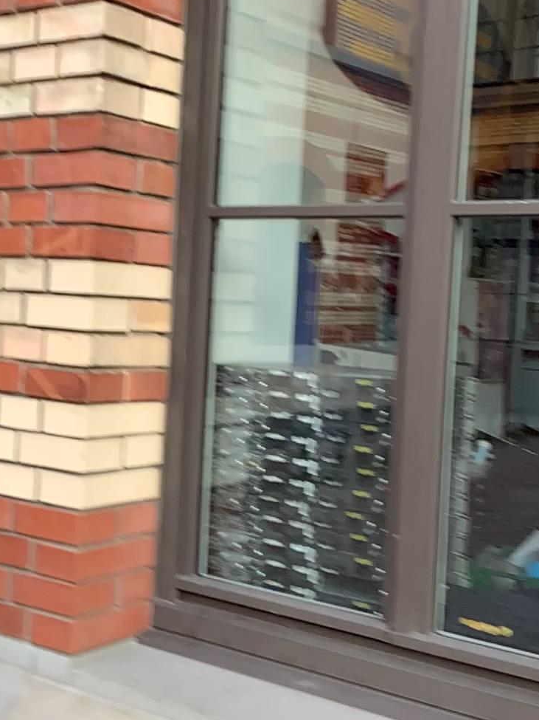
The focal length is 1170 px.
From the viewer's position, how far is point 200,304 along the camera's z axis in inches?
95.4

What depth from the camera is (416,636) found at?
2.13 metres

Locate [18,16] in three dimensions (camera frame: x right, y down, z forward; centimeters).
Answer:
(-51, -70, 236)

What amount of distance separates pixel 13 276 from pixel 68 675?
0.80 metres

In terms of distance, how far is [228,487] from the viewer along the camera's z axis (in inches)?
97.3

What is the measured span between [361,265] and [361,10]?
86 centimetres

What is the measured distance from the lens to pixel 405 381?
228cm

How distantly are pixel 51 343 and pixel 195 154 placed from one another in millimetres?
479

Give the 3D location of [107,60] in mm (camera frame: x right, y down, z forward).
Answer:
(-322, -595, 2303)

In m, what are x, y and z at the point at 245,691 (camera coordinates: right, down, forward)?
(-0.04, 0.61, 2.17)

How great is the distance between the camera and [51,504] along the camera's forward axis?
2.35 meters

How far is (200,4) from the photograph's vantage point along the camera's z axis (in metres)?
2.35

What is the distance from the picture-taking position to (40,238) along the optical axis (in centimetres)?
236

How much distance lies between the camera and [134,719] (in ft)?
6.94

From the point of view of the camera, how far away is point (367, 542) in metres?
2.38
